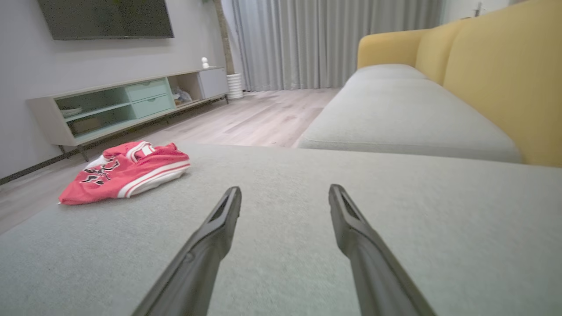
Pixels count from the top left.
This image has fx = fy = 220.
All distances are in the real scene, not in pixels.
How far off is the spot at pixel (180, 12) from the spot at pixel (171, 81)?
0.91 m
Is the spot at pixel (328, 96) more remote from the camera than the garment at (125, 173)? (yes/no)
Yes
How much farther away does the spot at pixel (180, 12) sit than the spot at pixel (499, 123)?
2.02 m
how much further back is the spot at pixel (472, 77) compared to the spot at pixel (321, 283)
0.67 m
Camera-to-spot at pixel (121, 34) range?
1.98 m
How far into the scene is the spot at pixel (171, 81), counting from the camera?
2.59 m
